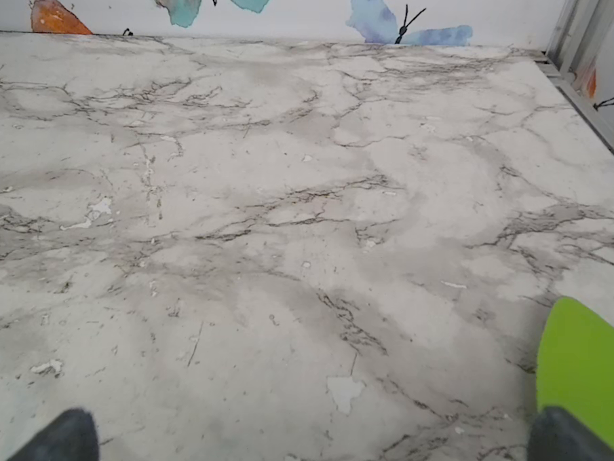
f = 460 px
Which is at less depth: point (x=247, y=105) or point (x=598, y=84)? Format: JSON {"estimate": "point (x=247, y=105)"}
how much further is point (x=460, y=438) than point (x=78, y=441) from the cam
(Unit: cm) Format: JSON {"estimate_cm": 9.8}
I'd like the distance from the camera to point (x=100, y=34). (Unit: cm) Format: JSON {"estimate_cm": 43.6}
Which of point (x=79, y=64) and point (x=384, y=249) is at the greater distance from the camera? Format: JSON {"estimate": "point (x=79, y=64)"}
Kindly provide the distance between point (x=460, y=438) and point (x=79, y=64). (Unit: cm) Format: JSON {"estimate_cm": 36.3}
